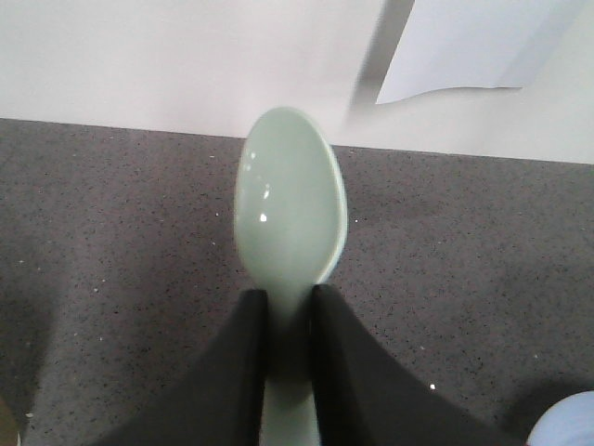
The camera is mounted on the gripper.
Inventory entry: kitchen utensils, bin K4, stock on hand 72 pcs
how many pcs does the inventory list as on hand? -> 72 pcs
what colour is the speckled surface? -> dark grey-brown
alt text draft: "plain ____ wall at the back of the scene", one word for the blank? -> White
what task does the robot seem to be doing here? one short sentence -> It seems to be holding or moving a pale green spoon-like utensil.
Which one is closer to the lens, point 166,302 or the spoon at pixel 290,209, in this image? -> the spoon at pixel 290,209
